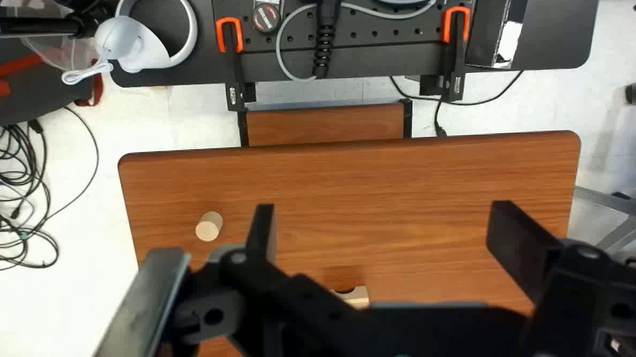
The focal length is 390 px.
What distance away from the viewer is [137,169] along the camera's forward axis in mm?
496

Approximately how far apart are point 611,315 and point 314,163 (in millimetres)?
394

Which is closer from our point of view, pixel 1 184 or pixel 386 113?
pixel 386 113

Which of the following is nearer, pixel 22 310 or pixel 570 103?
pixel 570 103

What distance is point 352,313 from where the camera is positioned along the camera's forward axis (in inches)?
3.40

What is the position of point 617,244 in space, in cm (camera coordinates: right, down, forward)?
(88.0, 19.5, 116.3)

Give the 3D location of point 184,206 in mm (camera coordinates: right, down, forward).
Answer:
(-174, 36, 514)

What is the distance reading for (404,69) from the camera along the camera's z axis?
461mm

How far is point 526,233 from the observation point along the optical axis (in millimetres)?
135

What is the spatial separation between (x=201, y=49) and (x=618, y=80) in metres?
1.215

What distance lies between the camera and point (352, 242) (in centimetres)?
54.6

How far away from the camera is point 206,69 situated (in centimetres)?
46.1

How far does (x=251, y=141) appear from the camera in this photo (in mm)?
1090

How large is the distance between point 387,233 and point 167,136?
2.971ft

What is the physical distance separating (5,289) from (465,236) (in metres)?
1.573

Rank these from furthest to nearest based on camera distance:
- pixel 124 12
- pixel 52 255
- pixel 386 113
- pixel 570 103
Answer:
pixel 52 255 > pixel 570 103 > pixel 386 113 > pixel 124 12

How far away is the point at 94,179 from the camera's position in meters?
1.260

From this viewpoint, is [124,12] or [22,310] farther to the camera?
[22,310]

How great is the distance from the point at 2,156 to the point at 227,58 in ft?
3.881

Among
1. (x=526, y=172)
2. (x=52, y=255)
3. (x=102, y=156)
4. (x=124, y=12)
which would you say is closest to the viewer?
(x=124, y=12)

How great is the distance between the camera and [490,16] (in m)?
0.435

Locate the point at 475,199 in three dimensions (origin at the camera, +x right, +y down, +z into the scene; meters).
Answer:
(0.206, 0.027, 0.515)

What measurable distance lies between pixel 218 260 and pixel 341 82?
109.1 cm
